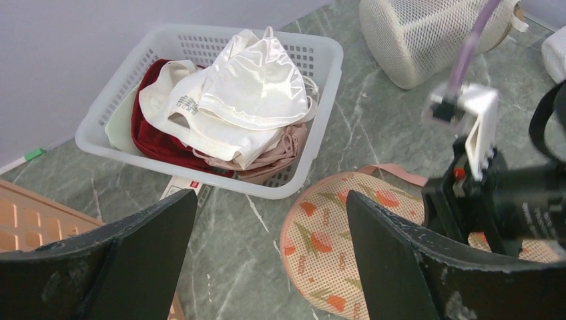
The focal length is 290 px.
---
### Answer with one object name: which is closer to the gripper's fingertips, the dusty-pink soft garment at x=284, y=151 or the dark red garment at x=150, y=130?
the dusty-pink soft garment

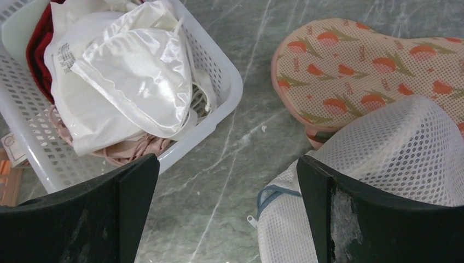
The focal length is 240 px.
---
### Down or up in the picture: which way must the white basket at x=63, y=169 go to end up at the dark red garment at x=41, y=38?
up

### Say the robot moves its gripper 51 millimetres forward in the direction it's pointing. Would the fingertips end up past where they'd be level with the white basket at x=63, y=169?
no

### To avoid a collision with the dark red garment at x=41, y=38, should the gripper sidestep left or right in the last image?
right

